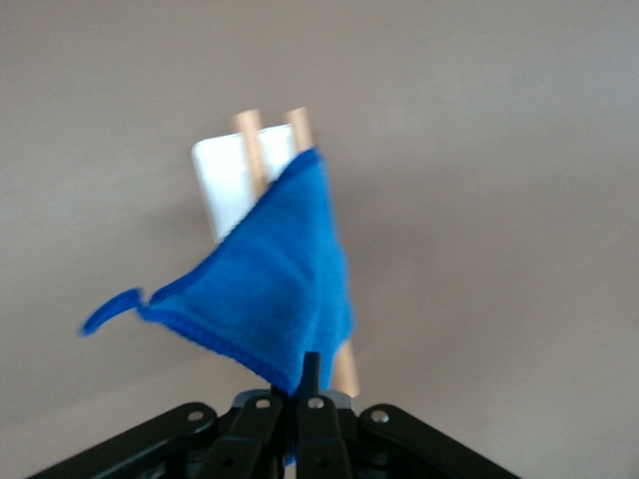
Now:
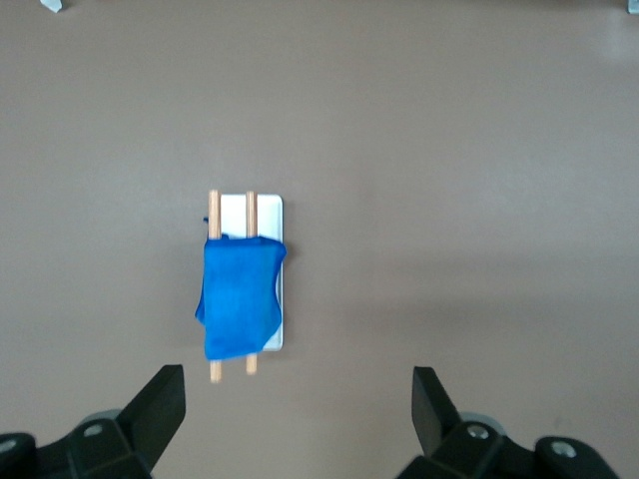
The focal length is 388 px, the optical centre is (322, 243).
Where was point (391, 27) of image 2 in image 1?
out of view
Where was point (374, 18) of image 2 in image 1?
out of view
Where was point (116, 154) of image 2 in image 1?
out of view
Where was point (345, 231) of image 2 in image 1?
[396, 158]
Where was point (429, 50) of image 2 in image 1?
out of view
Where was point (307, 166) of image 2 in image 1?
[326, 71]
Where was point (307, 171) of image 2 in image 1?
[327, 79]
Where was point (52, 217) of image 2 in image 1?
out of view
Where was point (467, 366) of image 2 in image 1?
[554, 291]
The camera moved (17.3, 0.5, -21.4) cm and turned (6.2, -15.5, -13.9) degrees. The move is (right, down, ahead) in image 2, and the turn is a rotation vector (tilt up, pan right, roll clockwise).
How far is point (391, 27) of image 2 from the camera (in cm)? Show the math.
Same point in image 1: out of view, so can't triangulate
Depth by eye ≈ 59.9 cm
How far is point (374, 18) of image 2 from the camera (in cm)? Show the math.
Same point in image 1: out of view, so can't triangulate
Depth by eye ≈ 59.9 cm
